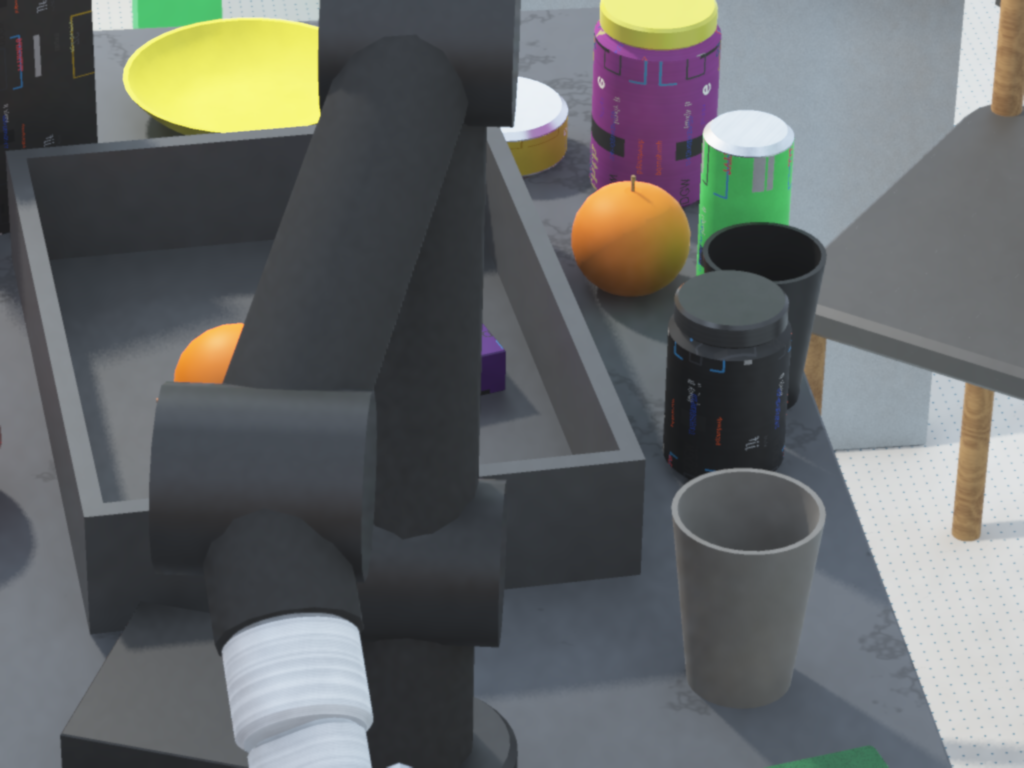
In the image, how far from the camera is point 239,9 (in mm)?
4679

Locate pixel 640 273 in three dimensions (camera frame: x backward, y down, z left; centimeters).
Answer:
(-235.3, -6.6, -7.7)

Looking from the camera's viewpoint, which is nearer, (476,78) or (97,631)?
(476,78)

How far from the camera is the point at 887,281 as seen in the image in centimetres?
326.4

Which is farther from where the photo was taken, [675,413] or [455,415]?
[675,413]

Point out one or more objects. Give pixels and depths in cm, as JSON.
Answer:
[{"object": "cup", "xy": [744, 581], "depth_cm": 198.4}]

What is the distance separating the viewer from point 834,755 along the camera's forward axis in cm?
195.9

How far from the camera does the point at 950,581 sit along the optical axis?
370.1cm

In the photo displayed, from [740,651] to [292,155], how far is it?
540 millimetres

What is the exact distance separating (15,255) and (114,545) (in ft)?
1.216

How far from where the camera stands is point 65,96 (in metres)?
2.415

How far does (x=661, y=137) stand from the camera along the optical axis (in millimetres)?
2440

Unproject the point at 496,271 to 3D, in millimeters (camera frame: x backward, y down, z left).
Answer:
(-2405, -69, 9)

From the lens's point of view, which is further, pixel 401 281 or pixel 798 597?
pixel 798 597

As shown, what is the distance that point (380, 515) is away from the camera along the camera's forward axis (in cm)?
185.5

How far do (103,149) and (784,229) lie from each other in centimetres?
42.1

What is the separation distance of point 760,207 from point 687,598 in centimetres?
35.2

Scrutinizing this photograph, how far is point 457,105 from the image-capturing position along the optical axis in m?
1.752
